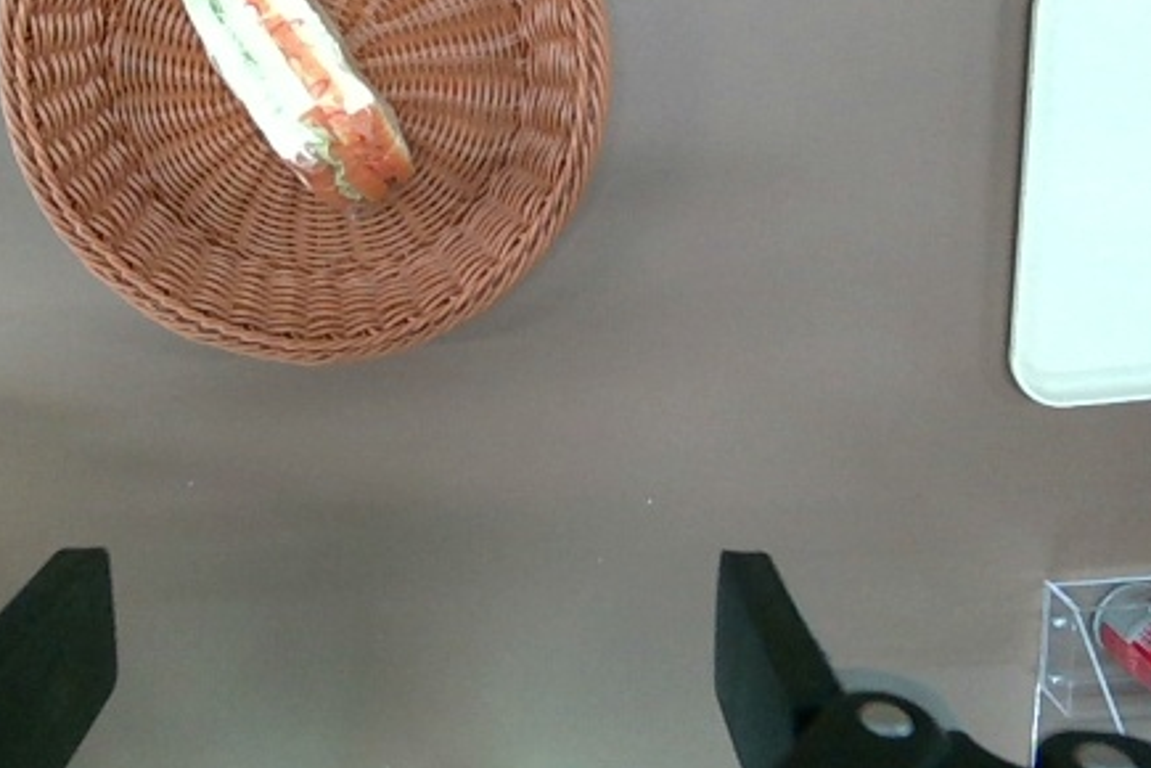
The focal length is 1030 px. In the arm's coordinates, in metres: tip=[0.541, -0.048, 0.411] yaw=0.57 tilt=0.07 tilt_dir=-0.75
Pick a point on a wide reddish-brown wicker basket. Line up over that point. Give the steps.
Wide reddish-brown wicker basket: at (440, 255)
Where the gripper would land: (458, 163)
Offset right in the picture ≈ -0.011 m
Offset up in the picture ≈ -0.048 m
Picture right, in the arm's axes = (cos(yaw), sin(yaw)) = (cos(0.57), sin(0.57)) = (0.842, 0.540)
Picture up, in the arm's axes = (-sin(yaw), cos(yaw)) = (-0.540, 0.842)
Move = offset right × picture right + offset up × picture up = -0.011 × (0.842, 0.540) + (-0.048) × (-0.540, 0.842) = (0.017, -0.046) m
Goal = tip + move = (0.541, -0.048) + (0.017, -0.046) = (0.558, -0.094) m
Distance to move = √(0.017² + (-0.046)²) = 0.049 m
Lined up before the move (within 0.02 m)? 0.049 ≥ 0.02, so no
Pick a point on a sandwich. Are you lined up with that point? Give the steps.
Sandwich: at (295, 64)
Where the gripper would land: (458, 163)
Offset right in the picture ≈ -0.067 m
Offset up in the picture ≈ 0.060 m
Picture right, in the arm's axes = (cos(yaw), sin(yaw)) = (cos(0.57), sin(0.57)) = (0.842, 0.540)
Picture up, in the arm's axes = (-sin(yaw), cos(yaw)) = (-0.540, 0.842)
Move = offset right × picture right + offset up × picture up = -0.067 × (0.842, 0.540) + 0.060 × (-0.540, 0.842) = (-0.089, 0.014) m
Goal = tip + move = (0.541, -0.048) + (-0.089, 0.014) = (0.452, -0.034) m
Distance to move = √((-0.089)² + 0.014²) = 0.090 m
Lined up (within 0.02 m)? 0.090 ≥ 0.02, so no
